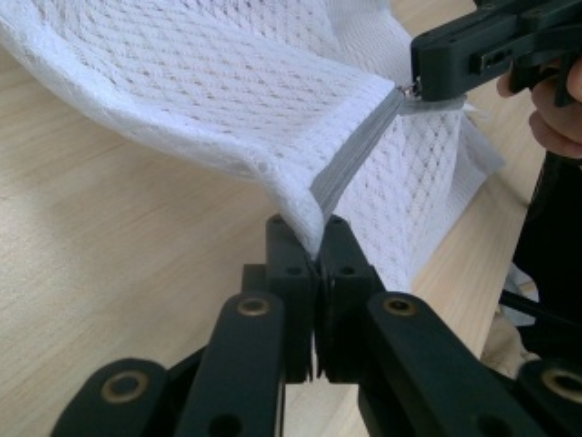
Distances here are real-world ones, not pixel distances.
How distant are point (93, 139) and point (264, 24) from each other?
0.105 meters

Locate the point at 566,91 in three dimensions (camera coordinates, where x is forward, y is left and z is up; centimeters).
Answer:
(19.1, -12.8, 5.9)

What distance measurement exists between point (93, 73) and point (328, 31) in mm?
142

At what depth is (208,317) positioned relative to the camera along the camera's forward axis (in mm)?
137

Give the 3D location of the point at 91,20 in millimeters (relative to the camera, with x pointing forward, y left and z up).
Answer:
(137, 72, 71)

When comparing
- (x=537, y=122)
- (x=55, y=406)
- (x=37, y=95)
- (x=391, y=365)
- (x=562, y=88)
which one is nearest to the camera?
(x=391, y=365)

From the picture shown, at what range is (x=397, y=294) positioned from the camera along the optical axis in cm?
7.6

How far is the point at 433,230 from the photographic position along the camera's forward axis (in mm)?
241

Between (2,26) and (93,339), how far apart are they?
84 mm

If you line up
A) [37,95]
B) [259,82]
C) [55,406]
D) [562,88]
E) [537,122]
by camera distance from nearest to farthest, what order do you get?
[55,406], [37,95], [259,82], [562,88], [537,122]

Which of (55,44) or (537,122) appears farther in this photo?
(537,122)

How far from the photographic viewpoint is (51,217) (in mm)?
114

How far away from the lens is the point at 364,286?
0.078 meters

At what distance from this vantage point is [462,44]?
0.517ft

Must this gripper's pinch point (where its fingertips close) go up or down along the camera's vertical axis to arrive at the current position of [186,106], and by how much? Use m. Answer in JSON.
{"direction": "up", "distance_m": 0.050}

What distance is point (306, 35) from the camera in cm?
20.6

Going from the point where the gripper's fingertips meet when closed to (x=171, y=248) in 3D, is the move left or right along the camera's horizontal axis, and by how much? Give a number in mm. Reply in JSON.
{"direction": "left", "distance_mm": 44}

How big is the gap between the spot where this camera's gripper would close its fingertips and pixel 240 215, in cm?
5.2

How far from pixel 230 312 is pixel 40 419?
7.1 centimetres

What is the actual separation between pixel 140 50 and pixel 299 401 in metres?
0.146

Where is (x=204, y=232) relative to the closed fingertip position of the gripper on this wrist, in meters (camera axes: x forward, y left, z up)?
(0.033, 0.035, 0.002)

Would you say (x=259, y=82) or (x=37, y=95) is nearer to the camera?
(x=37, y=95)

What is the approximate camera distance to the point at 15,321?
101 millimetres

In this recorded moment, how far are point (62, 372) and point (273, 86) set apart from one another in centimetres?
13.2

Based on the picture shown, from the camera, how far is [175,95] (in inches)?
5.82

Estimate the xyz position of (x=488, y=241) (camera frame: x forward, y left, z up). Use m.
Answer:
(0.294, -0.142, -0.016)
